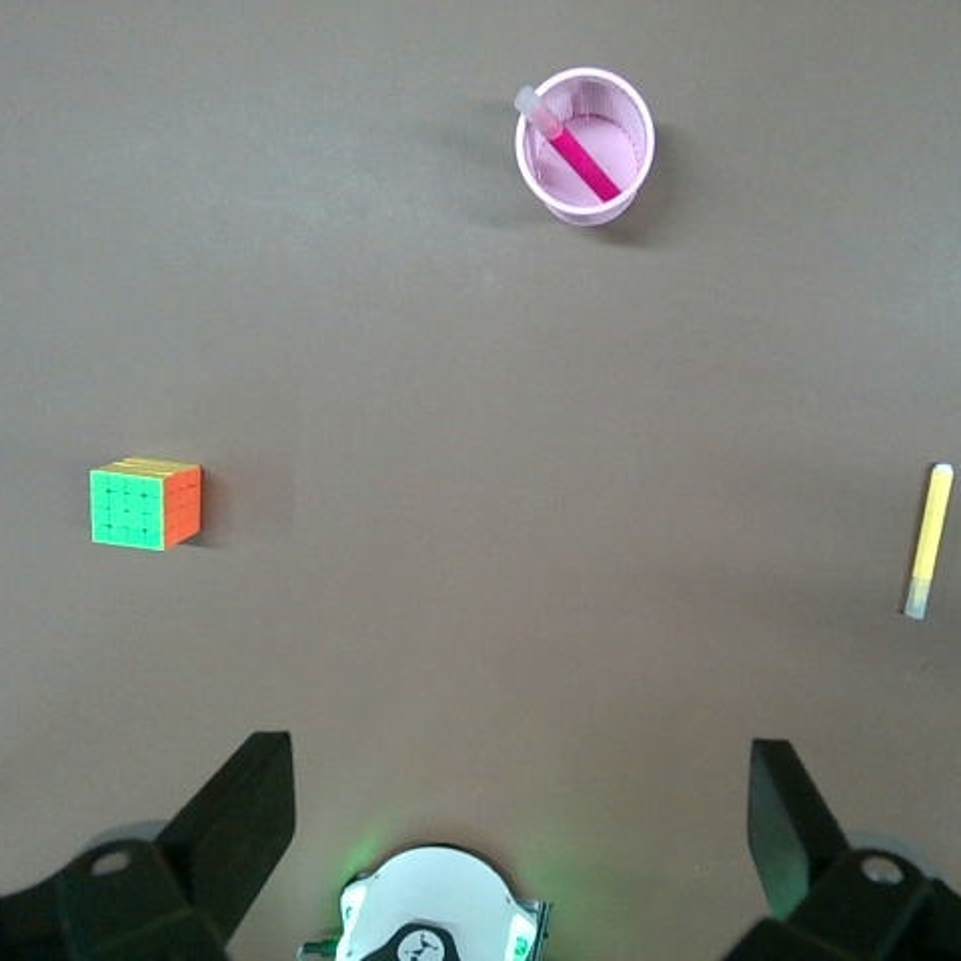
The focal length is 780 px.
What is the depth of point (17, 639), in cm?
70.4
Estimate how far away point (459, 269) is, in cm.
61.5
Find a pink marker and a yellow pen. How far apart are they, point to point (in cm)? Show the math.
Pink marker: pixel (545, 121), depth: about 49.6 cm
Yellow pen: pixel (939, 479), depth: about 62.5 cm
Offset in the image plane: about 38.9 cm
Depth offset = 62.5 - 49.6 = 12.9 cm
Total distance = sqrt(offset in the image plane^2 + depth offset^2) = sqrt(38.9^2 + 12.9^2) = 41.0 cm
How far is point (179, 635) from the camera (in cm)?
69.6
